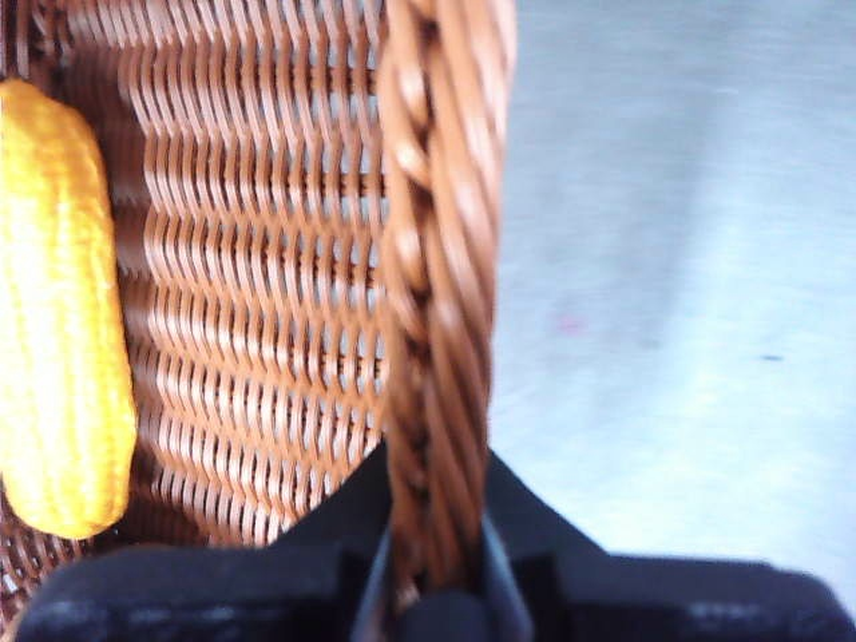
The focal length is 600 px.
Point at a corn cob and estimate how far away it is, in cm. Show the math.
Pixel: (60, 306)
Edges: (68, 109), (68, 538)
Size in pixels = 538 − 109 = 429 px
Real size ≈ 14.3 cm
Depth = focal length × real size ÷ size in pixels = 600 × 14.3 ÷ 429 = 20.0 cm
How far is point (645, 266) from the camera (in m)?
0.274
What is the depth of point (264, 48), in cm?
17.2
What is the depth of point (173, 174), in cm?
19.1
